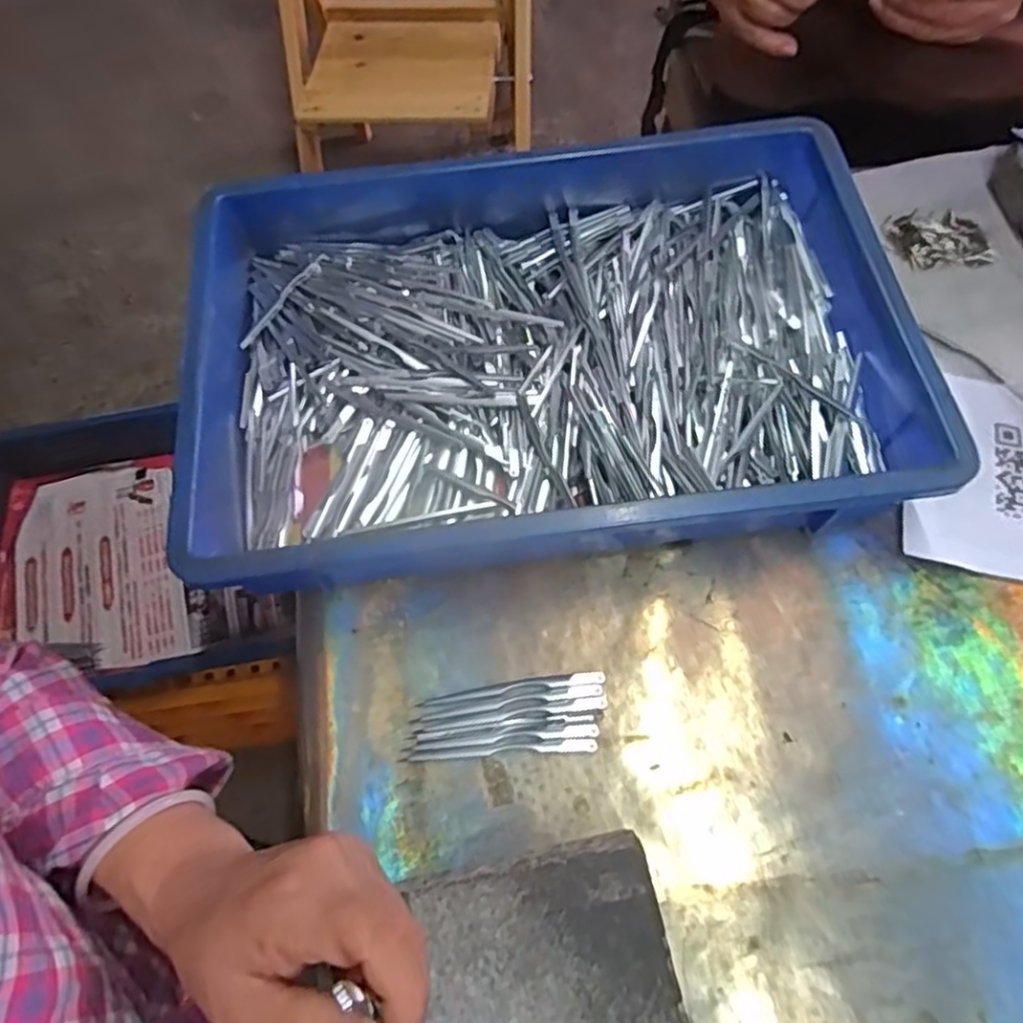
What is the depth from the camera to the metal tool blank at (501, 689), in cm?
41.3
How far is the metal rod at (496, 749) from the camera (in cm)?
40.0
